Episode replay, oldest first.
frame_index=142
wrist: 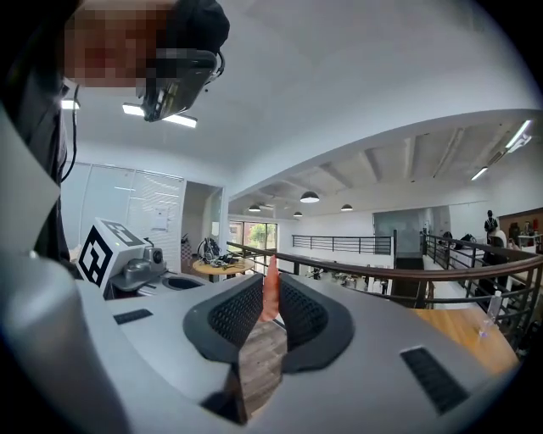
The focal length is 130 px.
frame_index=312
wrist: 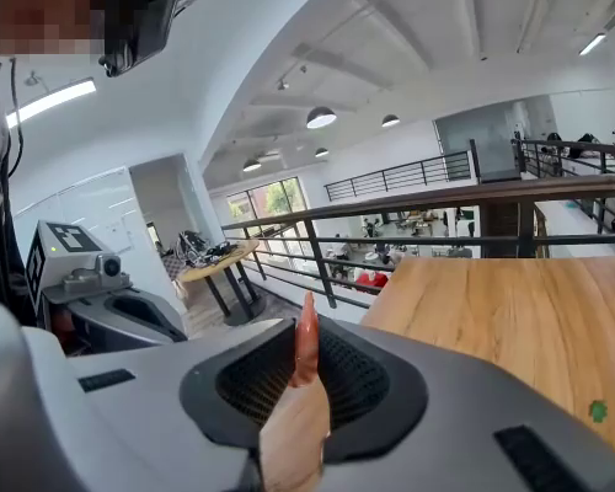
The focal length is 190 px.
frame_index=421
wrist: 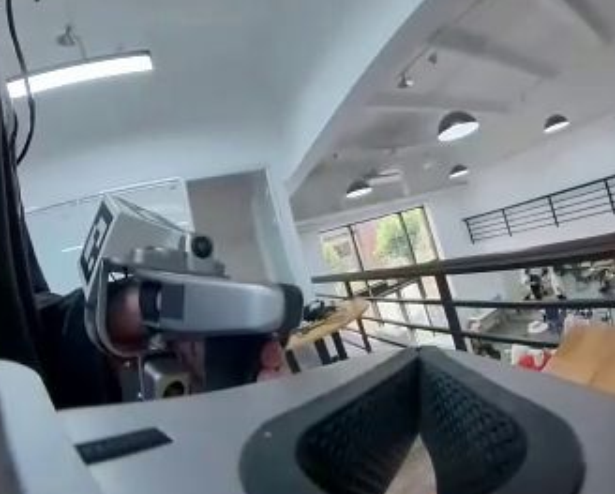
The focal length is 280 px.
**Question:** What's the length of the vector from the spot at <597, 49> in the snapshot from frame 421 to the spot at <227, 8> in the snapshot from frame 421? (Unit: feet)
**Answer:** ~18.5 feet

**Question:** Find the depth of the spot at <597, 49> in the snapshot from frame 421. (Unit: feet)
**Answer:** ~7.9 feet

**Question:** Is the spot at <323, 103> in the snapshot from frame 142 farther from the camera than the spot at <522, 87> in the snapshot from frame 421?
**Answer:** no

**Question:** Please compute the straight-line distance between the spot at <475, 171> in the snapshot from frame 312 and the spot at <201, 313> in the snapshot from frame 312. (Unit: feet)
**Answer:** ~18.9 feet

